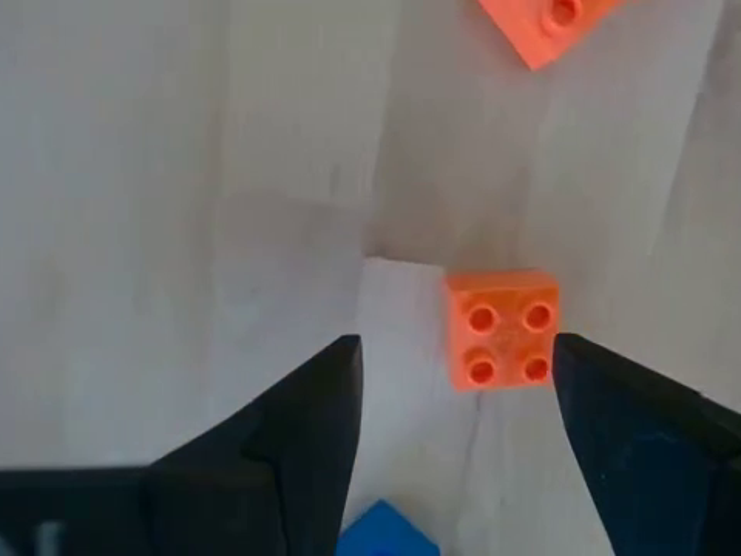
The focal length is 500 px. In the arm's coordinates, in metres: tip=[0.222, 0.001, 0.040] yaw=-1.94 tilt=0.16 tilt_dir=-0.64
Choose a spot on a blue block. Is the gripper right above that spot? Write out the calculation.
Blue block: at (382, 535)
Going straight down, the gripper lands at: (431, 299)
Gap right in the image ~ -0.017 m
Gap up in the image ~ -0.086 m
Image right, in the arm's axes = (cos(yaw), sin(yaw)) = (cos(-1.94), sin(-1.94)) = (-0.361, -0.933)
Image up, in the arm's axes = (-sin(yaw), cos(yaw)) = (0.933, -0.361)
Move = gap right * image right + gap up * image up = -0.017 * (-0.361, -0.933) + (-0.086) * (0.933, -0.361) = (-0.074, 0.047) m
New position = tip + move = (0.222, 0.001) + (-0.074, 0.047) = (0.148, 0.048) m
Distance to move = sqrt((-0.074)**2 + 0.047**2) = 0.088 m
Lined up (within 0.02 m)? 0.088 >= 0.02, so no
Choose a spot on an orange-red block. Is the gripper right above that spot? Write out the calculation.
Orange-red block: at (500, 301)
Going straight down, the gripper lands at: (431, 299)
Gap right in the image ~ 0.018 m
Gap up in the image ~ 0.005 m
Image right, in the arm's axes = (cos(yaw), sin(yaw)) = (cos(-1.94), sin(-1.94)) = (-0.361, -0.933)
Image up, in the arm's axes = (-sin(yaw), cos(yaw)) = (0.933, -0.361)
Move = gap right * image right + gap up * image up = 0.018 * (-0.361, -0.933) + 0.005 * (0.933, -0.361) = (-0.002, -0.019) m
New position = tip + move = (0.222, 0.001) + (-0.002, -0.019) = (0.220, -0.018) m
Distance to move = sqrt((-0.002)**2 + (-0.019)**2) = 0.019 m
Lined up (within 0.02 m)? 0.019 < 0.02, so yes
